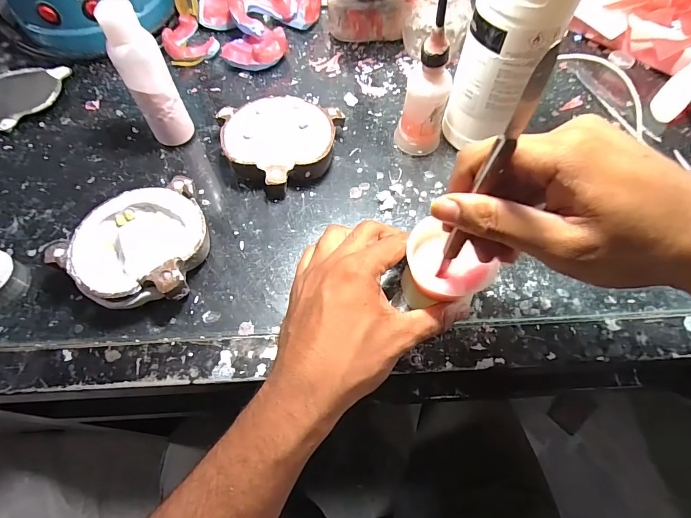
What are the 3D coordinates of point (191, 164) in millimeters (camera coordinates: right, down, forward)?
(-146, -90, 362)

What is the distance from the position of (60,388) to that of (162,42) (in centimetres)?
36.5

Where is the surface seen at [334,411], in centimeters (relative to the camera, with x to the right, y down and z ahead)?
(-0.7, 9.0, 22.5)

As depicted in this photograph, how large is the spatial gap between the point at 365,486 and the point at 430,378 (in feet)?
2.564

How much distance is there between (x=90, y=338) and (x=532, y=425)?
1.032 meters

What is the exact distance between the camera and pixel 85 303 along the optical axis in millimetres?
294

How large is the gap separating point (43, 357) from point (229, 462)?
6.64 inches

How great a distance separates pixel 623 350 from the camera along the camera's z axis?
28.0cm

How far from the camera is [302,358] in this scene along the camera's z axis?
0.747ft

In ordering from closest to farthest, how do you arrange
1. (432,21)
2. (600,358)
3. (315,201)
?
1. (600,358)
2. (315,201)
3. (432,21)

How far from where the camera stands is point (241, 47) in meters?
0.418

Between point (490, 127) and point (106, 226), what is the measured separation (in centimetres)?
32.7

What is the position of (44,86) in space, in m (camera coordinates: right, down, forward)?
(-0.313, -0.179, 0.397)

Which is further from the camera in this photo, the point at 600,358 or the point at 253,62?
the point at 253,62

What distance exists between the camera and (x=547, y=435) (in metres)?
0.972

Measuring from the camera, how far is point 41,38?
16.55 inches

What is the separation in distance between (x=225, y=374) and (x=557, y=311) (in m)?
0.254

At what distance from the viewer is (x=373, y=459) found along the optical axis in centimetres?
105.1

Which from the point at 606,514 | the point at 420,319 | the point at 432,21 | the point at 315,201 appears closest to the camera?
the point at 420,319

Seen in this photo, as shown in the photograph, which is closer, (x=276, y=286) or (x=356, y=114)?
(x=276, y=286)

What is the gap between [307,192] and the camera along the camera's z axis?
0.347 m

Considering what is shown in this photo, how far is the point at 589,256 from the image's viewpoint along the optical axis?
6.75 inches

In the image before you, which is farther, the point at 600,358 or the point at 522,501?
the point at 522,501
